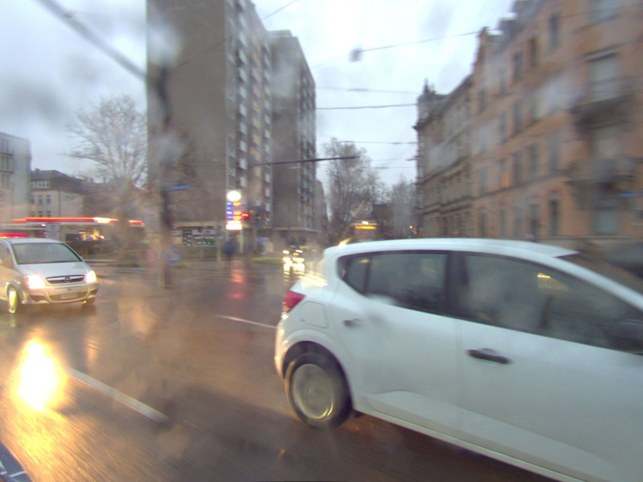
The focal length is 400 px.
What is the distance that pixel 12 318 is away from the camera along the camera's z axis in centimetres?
821

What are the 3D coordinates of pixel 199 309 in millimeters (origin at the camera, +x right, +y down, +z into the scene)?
(-3674, 1997, 11929)

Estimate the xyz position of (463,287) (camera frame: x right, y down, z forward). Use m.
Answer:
(1.05, 0.34, 3.02)

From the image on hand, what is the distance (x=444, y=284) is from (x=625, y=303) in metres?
1.25

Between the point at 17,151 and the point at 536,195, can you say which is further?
the point at 536,195

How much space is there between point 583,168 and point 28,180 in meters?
27.0

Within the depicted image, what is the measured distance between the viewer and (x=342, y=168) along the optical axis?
21866 millimetres

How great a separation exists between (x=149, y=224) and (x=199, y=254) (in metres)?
16.8

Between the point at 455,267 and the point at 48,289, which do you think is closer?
the point at 455,267

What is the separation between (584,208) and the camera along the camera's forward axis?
20911mm

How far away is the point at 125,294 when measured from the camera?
11365mm

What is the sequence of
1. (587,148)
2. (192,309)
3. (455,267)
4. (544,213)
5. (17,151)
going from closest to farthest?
1. (455,267)
2. (192,309)
3. (17,151)
4. (587,148)
5. (544,213)

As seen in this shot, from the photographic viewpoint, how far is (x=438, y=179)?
48589 millimetres

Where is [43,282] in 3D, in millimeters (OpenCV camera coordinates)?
(-6455, 927, 9004)

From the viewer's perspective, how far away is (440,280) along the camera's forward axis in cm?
293

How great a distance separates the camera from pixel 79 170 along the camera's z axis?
1892 centimetres

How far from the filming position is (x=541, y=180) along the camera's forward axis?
2447 centimetres

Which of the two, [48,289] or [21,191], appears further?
[21,191]

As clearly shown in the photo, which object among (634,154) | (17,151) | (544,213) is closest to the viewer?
(17,151)

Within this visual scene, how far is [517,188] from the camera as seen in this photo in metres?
27.6

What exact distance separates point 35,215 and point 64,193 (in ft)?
5.16

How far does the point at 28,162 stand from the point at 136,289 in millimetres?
11360

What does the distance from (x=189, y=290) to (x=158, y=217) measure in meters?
17.7
